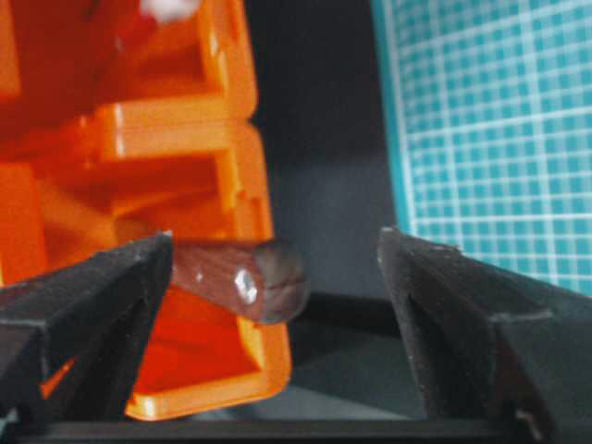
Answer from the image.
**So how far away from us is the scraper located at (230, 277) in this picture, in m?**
roughly 0.19 m

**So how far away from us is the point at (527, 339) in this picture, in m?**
roughly 0.08 m

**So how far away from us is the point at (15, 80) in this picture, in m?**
roughly 0.19 m

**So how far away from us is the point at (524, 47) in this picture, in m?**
roughly 0.30 m

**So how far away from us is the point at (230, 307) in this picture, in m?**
roughly 0.20 m

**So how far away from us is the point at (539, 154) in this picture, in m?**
roughly 0.30 m

